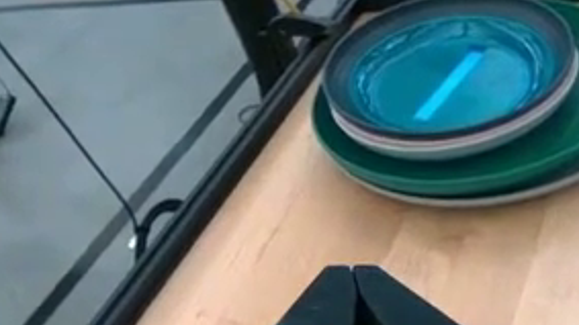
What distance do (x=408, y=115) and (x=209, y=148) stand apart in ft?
6.263

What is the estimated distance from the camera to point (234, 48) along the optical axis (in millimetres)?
2984

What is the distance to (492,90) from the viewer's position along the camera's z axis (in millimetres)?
514

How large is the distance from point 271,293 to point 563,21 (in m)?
0.313

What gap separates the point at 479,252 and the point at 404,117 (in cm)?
12.4

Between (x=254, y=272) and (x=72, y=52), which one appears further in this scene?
(x=72, y=52)

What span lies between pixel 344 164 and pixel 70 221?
197.1cm

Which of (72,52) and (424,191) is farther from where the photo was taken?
(72,52)

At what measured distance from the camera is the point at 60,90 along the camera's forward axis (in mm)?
3174

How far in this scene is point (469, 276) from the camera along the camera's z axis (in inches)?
17.11

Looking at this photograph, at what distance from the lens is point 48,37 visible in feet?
12.373

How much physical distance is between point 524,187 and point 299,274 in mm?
170

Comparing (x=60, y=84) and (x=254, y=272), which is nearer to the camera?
(x=254, y=272)

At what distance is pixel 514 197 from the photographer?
1.486 feet

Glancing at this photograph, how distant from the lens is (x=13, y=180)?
8.657 feet

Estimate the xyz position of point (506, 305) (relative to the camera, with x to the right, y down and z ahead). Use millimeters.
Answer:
(135, 90, 409)

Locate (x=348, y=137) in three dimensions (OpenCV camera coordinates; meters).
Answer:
(0.047, -0.019, 0.528)

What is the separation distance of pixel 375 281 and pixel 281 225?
434 mm

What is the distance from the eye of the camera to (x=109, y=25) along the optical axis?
3634 millimetres

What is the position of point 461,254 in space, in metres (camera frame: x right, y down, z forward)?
(0.118, 0.064, 0.452)

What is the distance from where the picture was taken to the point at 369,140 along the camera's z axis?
0.504 metres
